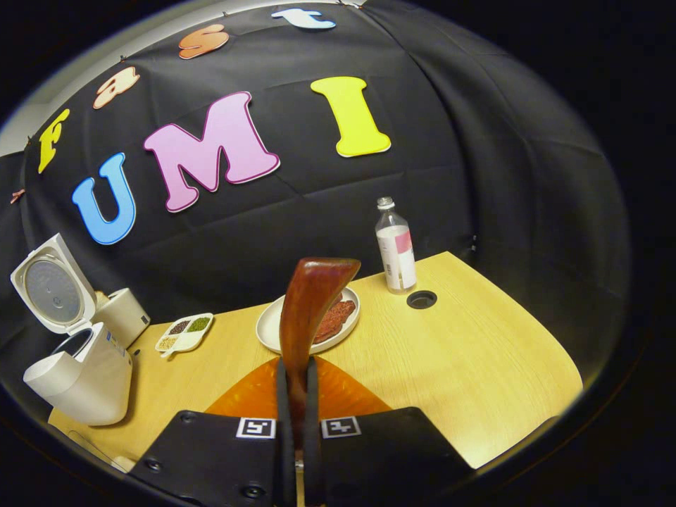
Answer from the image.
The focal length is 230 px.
The camera sees the bottle at pixel (395, 246) at a depth of 37 centimetres.
A straight line from the tabletop at pixel (464, 352) to the spoon at pixel (307, 310) would be 25 centimetres long.
Of the two, the tabletop at pixel (464, 352) and the spoon at pixel (307, 310), the one nearest the camera is the spoon.
As far as I can tell, the spot at pixel (143, 242) is 51 centimetres from the camera.
